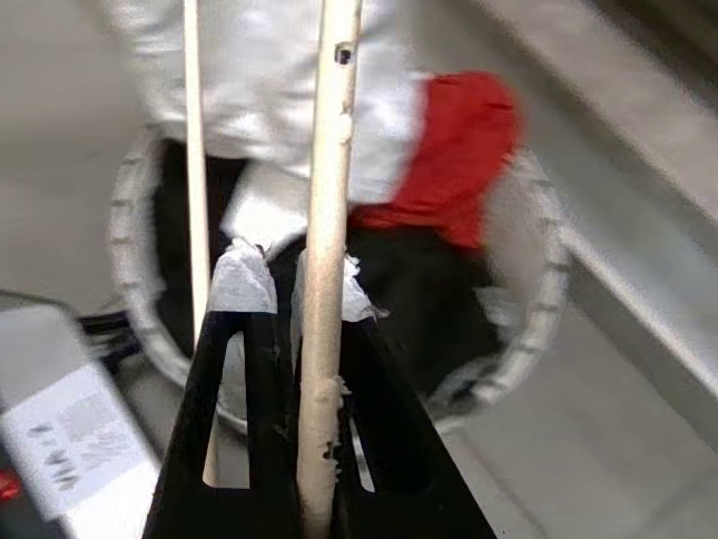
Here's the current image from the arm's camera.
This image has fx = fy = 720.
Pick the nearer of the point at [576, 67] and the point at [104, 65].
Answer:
the point at [576, 67]
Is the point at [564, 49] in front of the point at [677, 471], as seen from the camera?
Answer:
yes
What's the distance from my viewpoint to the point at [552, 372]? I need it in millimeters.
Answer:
962 millimetres
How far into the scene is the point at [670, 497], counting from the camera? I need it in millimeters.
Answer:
918 millimetres
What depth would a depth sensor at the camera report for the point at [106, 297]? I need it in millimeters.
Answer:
896 millimetres
